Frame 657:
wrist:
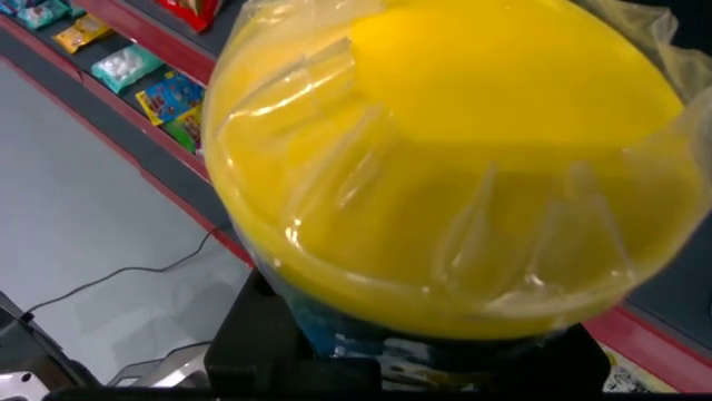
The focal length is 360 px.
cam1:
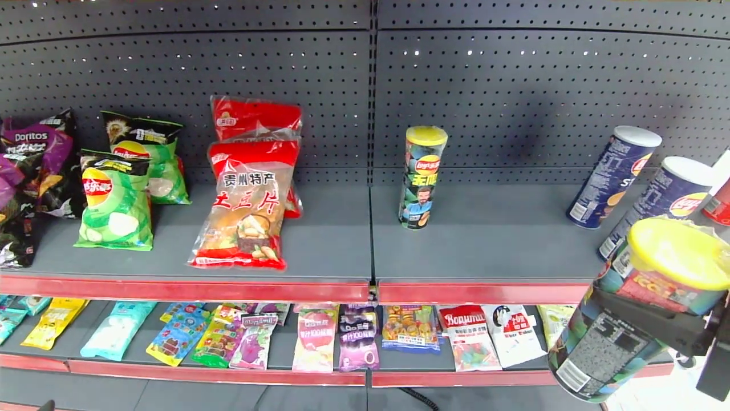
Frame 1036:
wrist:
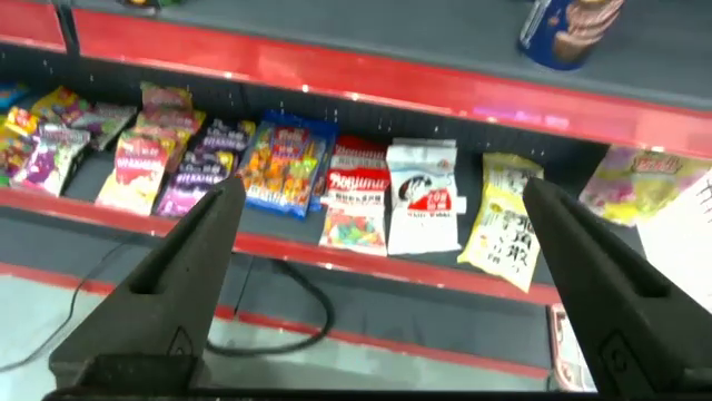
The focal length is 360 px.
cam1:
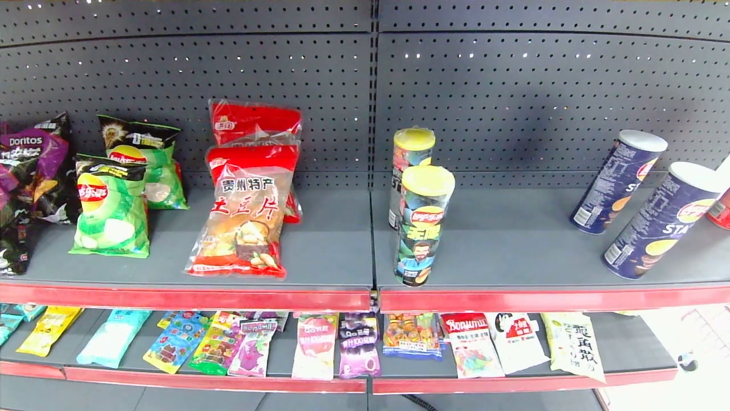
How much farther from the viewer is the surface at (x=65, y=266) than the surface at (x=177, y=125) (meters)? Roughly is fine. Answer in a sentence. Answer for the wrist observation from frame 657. The surface at (x=65, y=266) sits 0.4 metres further back.
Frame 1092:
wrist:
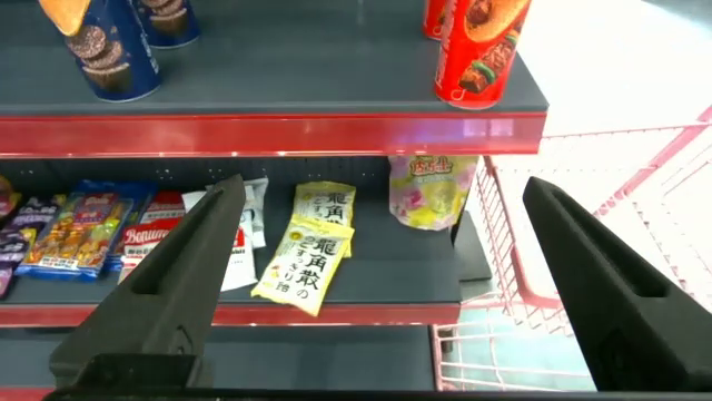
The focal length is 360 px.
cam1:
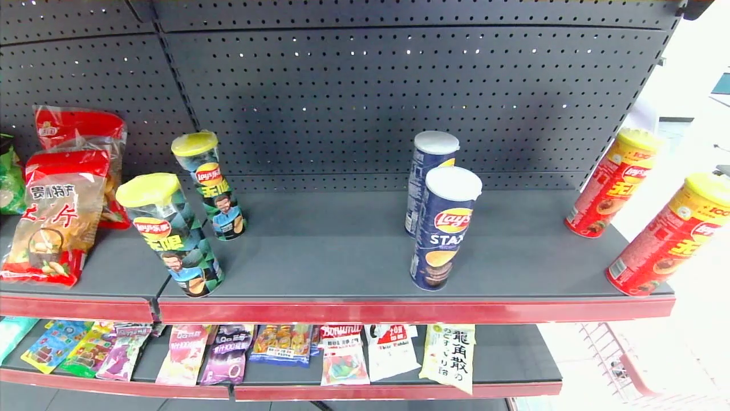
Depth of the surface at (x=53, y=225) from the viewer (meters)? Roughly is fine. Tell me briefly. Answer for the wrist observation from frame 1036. 1.1 metres, roughly.
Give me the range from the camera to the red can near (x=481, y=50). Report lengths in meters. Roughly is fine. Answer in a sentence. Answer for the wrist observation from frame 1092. Its depth is about 0.3 metres.
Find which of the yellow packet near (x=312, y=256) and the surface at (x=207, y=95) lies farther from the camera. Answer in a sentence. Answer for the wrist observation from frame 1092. That would be the yellow packet near (x=312, y=256).
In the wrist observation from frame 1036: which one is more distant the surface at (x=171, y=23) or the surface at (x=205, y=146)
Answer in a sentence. The surface at (x=205, y=146) is further.
